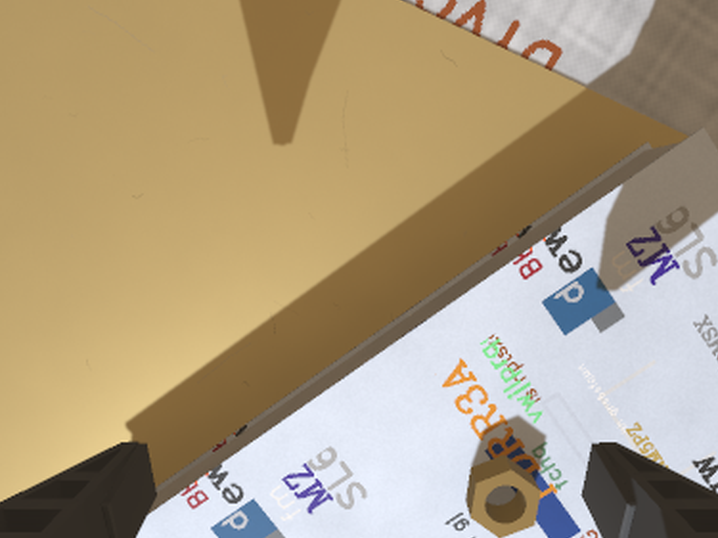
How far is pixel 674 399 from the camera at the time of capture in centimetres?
13.2

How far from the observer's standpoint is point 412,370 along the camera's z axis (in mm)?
134

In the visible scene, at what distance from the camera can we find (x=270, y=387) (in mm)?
164

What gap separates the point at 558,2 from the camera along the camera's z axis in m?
0.150

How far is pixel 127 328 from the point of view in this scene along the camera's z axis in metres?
0.164

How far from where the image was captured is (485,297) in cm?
13.1

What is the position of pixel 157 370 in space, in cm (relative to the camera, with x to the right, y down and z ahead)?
(-6.2, 3.2, 16.5)

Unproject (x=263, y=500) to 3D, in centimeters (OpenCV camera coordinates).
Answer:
(-2.5, 6.2, 13.9)

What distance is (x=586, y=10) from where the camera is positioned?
0.150m

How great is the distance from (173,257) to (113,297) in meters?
0.023

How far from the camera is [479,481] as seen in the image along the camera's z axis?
0.128 m

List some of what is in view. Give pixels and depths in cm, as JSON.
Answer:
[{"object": "nut", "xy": [506, 512], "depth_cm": 13.3}, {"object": "book", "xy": [533, 383], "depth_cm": 13.3}]

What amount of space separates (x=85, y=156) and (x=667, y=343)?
0.551 feet
